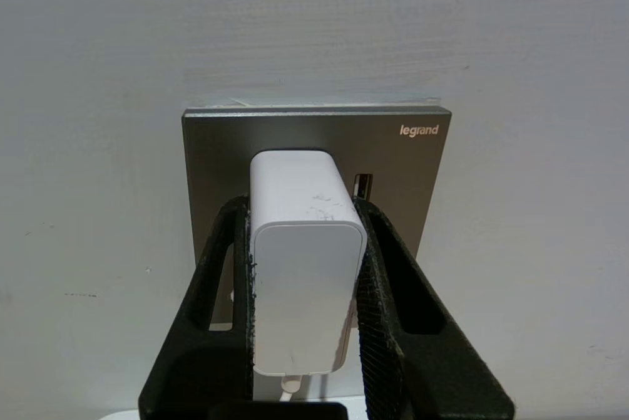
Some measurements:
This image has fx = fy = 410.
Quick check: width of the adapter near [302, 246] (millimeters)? ~29 mm.
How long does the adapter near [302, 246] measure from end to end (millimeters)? ~73 mm.
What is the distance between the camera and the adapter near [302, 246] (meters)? ~0.105 m.
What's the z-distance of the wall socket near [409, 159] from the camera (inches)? ~5.6 in.
